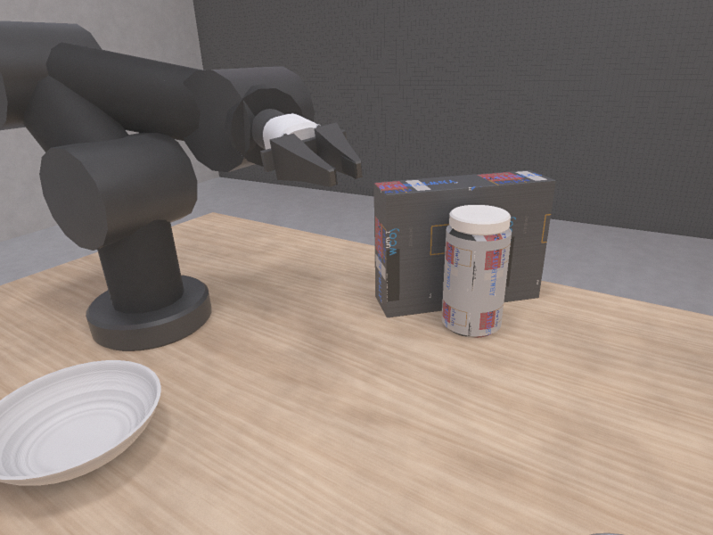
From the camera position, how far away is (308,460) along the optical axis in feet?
1.286

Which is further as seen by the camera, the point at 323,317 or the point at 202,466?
the point at 323,317

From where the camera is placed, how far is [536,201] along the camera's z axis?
0.577m

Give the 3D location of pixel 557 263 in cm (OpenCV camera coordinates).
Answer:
(112.2, -2.2, 263.7)

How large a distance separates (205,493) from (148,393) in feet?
0.401

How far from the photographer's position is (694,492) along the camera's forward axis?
1.158ft

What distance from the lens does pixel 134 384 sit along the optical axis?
45.6 centimetres

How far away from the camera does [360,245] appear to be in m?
0.833

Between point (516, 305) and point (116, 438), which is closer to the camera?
point (116, 438)

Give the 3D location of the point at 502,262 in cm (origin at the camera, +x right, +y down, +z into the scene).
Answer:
(15.9, -0.5, 51.5)

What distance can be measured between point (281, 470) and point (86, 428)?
19.0 cm

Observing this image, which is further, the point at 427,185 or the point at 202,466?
the point at 427,185

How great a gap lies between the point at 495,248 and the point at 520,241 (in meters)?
0.110

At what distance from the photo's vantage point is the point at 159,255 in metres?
0.548

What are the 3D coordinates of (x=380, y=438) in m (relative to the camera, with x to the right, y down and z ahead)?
(0.021, 0.149, 0.412)

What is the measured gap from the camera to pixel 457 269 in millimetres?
523

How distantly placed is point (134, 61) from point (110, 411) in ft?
1.225

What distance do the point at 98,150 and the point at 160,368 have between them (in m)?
0.238

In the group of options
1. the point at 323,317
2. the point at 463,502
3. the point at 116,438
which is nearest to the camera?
the point at 463,502

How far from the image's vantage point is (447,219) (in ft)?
1.845

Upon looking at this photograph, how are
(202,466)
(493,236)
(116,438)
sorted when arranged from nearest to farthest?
(202,466) < (116,438) < (493,236)

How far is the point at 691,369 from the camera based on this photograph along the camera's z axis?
487 mm

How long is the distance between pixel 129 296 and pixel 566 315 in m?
0.530
